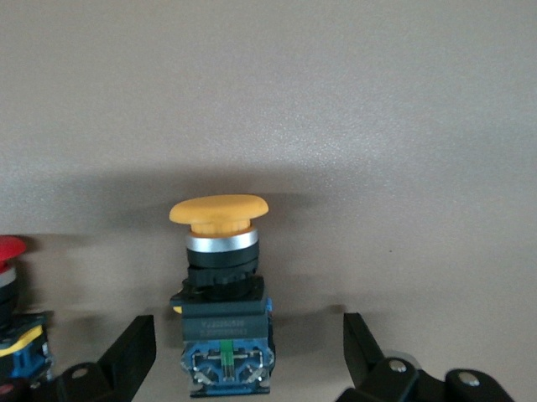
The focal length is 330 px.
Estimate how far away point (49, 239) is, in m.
0.149
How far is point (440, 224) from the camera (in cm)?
15.3
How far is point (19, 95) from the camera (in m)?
0.142
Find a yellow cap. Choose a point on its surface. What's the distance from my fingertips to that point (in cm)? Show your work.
Where the fingertips would meet: at (248, 320), depth ≈ 16.4 cm
Yellow cap: at (215, 215), depth ≈ 12.5 cm
Forward = object depth − fingertip depth = 12.5 − 16.4 = -3.9 cm
Right of the fingertips ≈ -1.0 cm
Down from the fingertips ≈ -5.5 cm
Distance = √(forward² + right² + down²) = √((-3.9)² + (-1.0)² + (-5.5)²) = 6.8 cm
